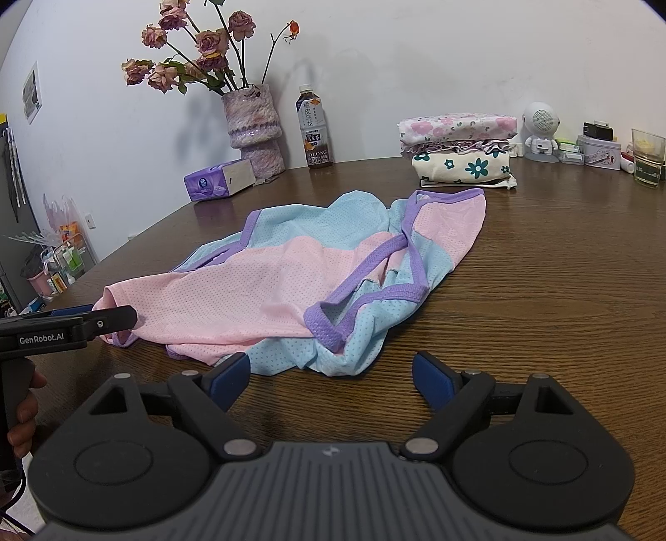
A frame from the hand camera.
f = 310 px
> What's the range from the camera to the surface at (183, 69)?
56.2 centimetres.
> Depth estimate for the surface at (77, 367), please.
21.5 centimetres.
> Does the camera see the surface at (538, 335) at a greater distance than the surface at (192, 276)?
No.
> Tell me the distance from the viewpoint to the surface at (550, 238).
25.1 centimetres.
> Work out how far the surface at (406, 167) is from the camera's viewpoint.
56.7 centimetres.
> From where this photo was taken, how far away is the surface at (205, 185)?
62.8 centimetres.
